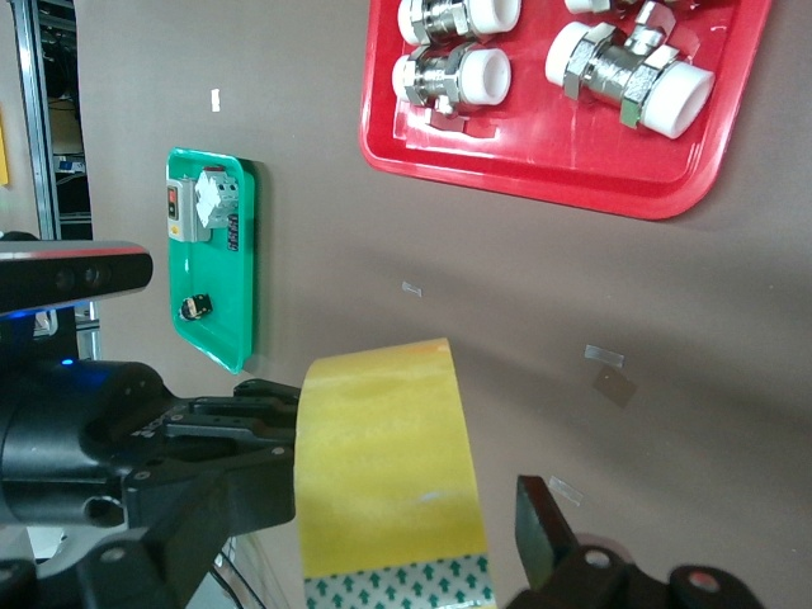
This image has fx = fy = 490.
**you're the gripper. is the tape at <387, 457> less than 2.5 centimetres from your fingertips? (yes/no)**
yes

